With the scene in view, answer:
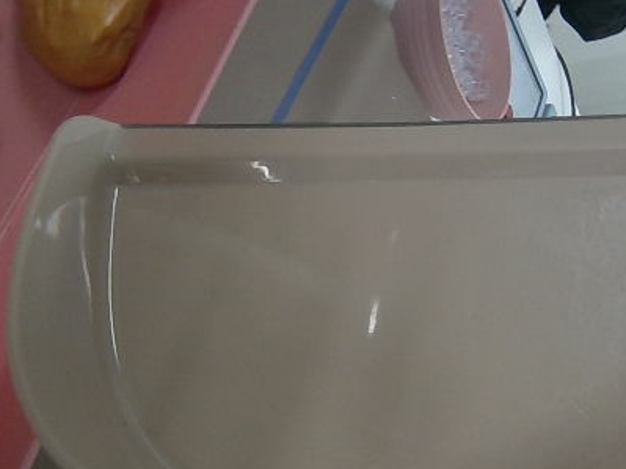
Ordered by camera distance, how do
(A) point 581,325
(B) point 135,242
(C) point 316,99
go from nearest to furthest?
(A) point 581,325
(B) point 135,242
(C) point 316,99

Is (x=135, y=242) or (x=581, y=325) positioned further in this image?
(x=135, y=242)

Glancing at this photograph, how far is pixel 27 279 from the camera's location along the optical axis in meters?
0.204

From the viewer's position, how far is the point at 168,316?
0.231m

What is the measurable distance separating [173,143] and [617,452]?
165mm

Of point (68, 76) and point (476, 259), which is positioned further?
point (68, 76)

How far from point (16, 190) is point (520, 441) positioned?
289 mm

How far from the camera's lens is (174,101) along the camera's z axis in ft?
1.168

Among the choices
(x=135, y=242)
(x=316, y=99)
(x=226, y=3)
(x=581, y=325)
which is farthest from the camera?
(x=316, y=99)

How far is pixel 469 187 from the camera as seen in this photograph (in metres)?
0.234

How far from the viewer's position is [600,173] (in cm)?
22.9

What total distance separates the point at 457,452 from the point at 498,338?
1.43 inches

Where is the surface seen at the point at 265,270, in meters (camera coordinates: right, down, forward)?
(-0.015, 0.011, 0.233)

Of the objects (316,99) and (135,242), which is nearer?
(135,242)

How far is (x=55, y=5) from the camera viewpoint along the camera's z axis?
37.2 centimetres

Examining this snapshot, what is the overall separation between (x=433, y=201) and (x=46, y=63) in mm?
243

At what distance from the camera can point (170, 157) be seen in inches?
9.56

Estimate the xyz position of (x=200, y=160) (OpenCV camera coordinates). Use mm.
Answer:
(-36, -24, 242)

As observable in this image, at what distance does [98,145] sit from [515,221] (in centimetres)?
13.5

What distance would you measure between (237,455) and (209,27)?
23.9 cm

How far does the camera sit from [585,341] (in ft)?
0.694

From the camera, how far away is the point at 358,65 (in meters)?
0.674

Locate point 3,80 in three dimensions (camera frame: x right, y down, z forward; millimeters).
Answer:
(-155, -77, 386)
